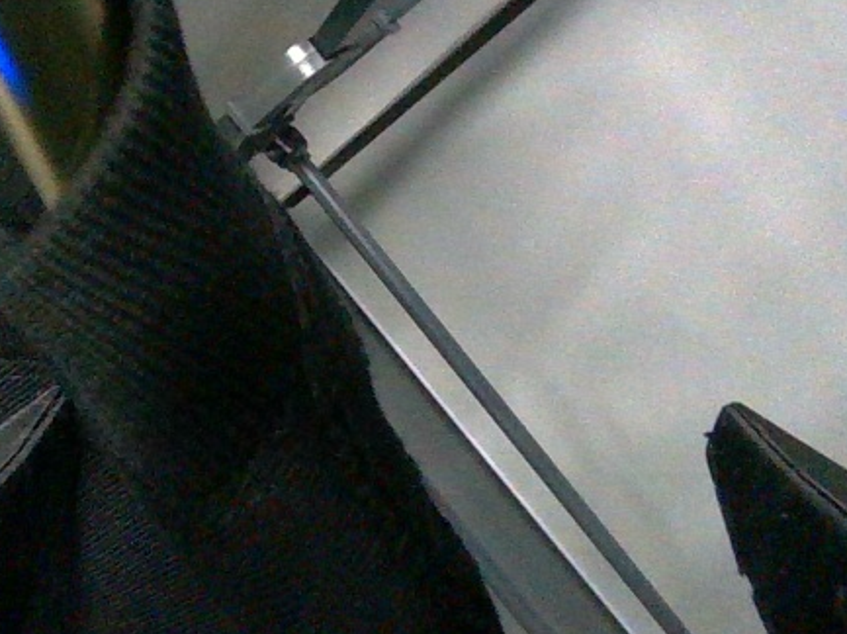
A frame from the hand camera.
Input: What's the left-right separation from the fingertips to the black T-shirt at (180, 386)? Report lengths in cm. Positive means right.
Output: -2.1
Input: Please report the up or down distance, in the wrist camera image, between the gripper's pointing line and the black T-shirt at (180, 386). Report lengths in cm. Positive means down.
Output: -2.6
